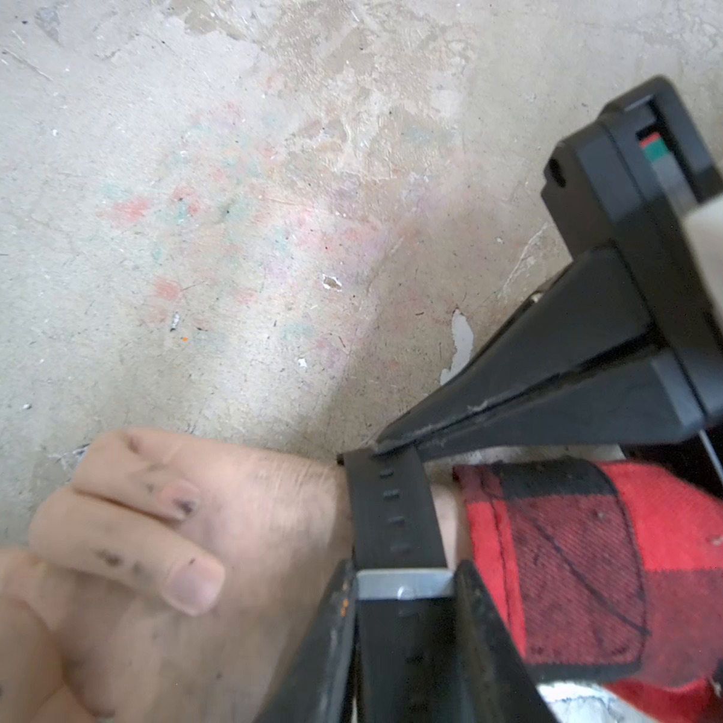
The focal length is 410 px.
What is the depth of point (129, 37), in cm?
23.0
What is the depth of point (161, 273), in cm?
18.8
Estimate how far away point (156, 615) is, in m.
0.101
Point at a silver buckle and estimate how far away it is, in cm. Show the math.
Position in the image: (402, 584)
Opposite edges: (357, 585), (452, 584)
Apparent span = sqrt((452 - 357)^2 + (585 - 584)^2) = 95 px
Physical span ≈ 2.1 cm
Distance = focal length * physical span / apparent span = 410 * 2.1 / 95 = 9.1 cm
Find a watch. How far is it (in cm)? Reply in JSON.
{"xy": [397, 514], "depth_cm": 10.3}
